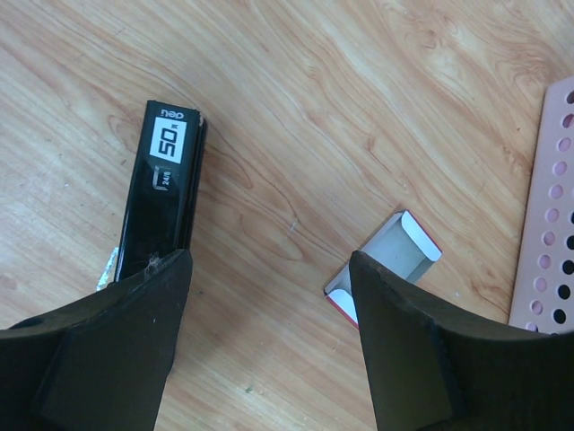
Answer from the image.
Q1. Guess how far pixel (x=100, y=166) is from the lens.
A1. approx. 18.2 centimeters

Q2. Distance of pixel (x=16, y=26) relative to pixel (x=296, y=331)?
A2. approx. 21.8 centimeters

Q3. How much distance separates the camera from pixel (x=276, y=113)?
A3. approx. 20.0 centimeters

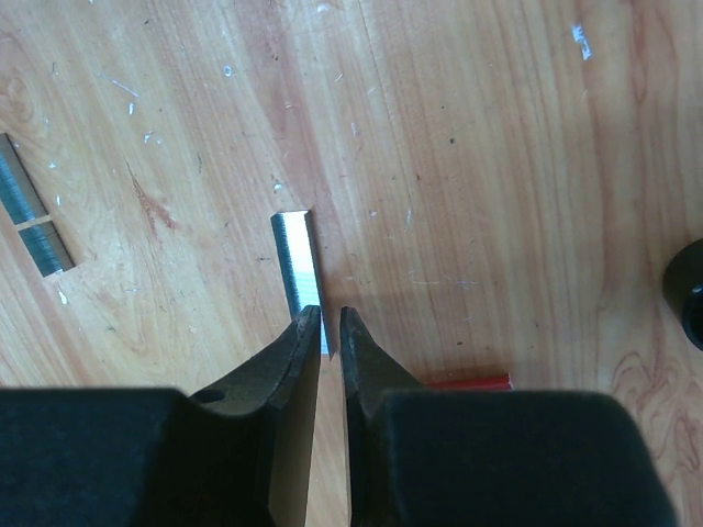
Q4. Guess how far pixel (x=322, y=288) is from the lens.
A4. approx. 15.8 centimeters

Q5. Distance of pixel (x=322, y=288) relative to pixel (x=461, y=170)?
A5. approx. 6.4 centimeters

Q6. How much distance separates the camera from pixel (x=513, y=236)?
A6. approx. 13.5 centimeters

